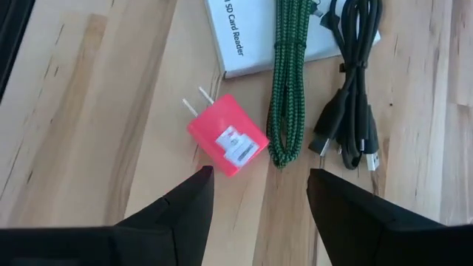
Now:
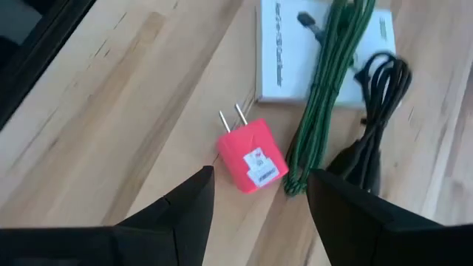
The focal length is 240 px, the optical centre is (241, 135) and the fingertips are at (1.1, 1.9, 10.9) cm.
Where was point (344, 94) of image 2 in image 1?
[315, 43]
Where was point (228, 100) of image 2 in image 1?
[194, 85]
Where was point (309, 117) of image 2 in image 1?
[280, 79]
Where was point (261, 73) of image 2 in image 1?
[218, 47]
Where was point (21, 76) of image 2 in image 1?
out of view
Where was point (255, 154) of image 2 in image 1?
[227, 134]
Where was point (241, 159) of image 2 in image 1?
[214, 143]
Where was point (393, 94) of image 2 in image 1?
[366, 28]
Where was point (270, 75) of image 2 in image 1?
[229, 47]
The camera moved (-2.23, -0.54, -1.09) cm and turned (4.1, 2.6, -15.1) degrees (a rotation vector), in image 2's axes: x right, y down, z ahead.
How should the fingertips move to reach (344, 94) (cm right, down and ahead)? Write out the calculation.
Same point in image 1: (315, 43)
Lens distortion: small
Without the rotation = (315, 43) rotated by (-4.1, -2.6, 15.1) degrees = (320, 83)
Parallax in x = 320 - 344 = -24 px
Pixels from centre = 320 - 241 = 79 px
Depth = (focal length * move right - pixels from centre * move ahead) / parallax = (240 * (-2.23) - 79 * (-1.09)) / (-24) = (-535.2 - (-86.11)) / (-24) = -449.09 / (-24) = 18.7 cm
Right of the camera = (x - centre x) * depth / focal length = (344 - 241) * 18.7 / 240 = 8.0 cm
Down from the camera = (y - centre y) * depth / focal length = (94 - 135) * 18.7 / 240 = -3.2 cm
From the fingertips = (right, down, depth) - fingertips = (8.0, -3.2, 18.7) - (1.1, 1.9, 10.9) = (6.9, -5.1, 7.8) cm
Between the fingers? no
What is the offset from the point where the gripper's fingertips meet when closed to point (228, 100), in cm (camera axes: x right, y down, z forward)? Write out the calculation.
Same point in image 1: (194, 85)
Lens distortion: small
Without the rotation = (194, 85) rotated by (-4.1, -2.6, 15.1) degrees = (196, 90)
Parallax in x = 196 - 228 = -32 px
Pixels from centre = 196 - 241 = -45 px
Depth = (focal length * move right - pixels from centre * move ahead) / parallax = (240 * (-2.23) - (-45) * (-1.09)) / (-32) = (-535.2 - 49.05) / (-32) = -584.25 / (-32) = 18.3 cm
Right of the camera = (x - centre x) * depth / focal length = (228 - 241) * 18.3 / 240 = -1.0 cm
Down from the camera = (y - centre y) * depth / focal length = (100 - 135) * 18.3 / 240 = -2.7 cm
From the fingertips = (right, down, depth) - fingertips = (-1.0, -2.7, 18.3) - (1.1, 1.9, 10.9) = (-2.1, -4.6, 7.4) cm
Between the fingers? no
